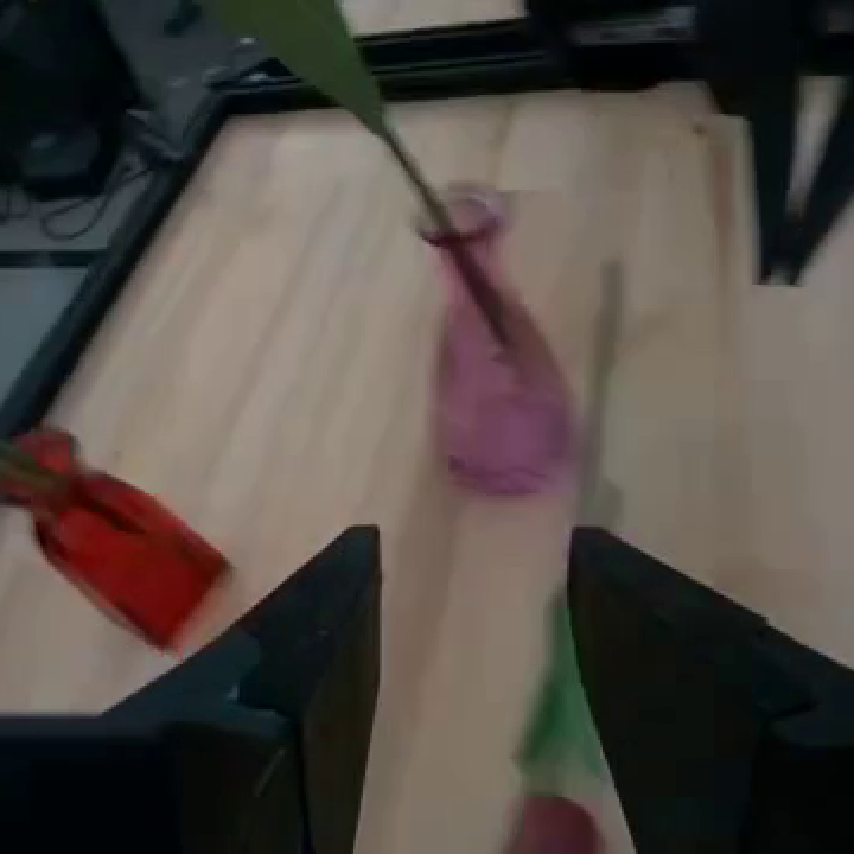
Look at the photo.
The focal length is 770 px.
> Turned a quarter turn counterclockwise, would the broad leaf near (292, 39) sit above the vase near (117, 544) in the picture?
Yes
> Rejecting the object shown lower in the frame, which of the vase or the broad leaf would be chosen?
The broad leaf
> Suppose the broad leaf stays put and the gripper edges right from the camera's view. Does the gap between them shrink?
No
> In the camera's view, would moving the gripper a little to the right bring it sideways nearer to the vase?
No
